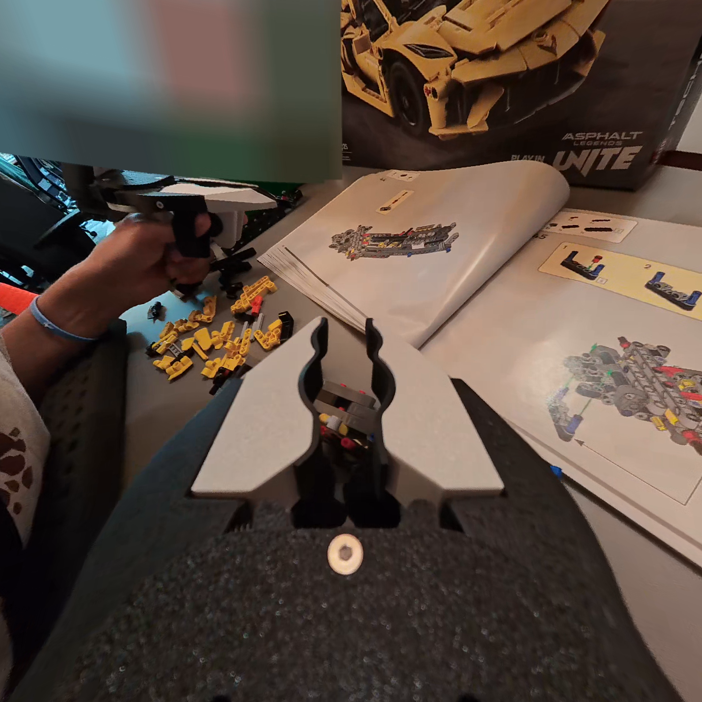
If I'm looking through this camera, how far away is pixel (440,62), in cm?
26.4 centimetres.
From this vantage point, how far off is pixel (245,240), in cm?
41.2 centimetres.
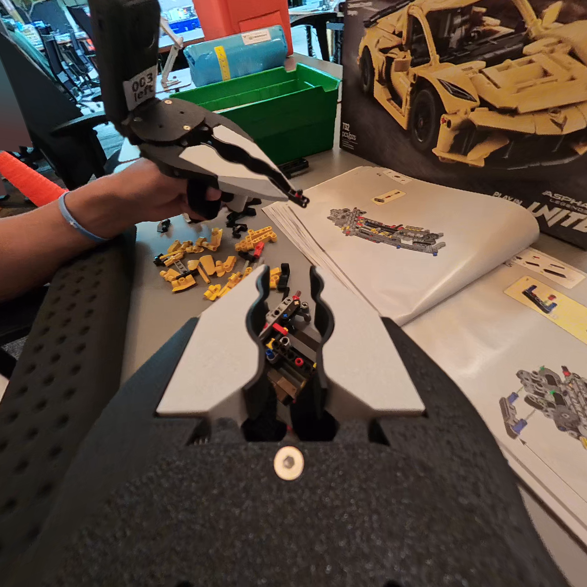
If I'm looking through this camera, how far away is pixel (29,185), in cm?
183.3 centimetres.
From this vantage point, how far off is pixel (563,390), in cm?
17.2 centimetres.
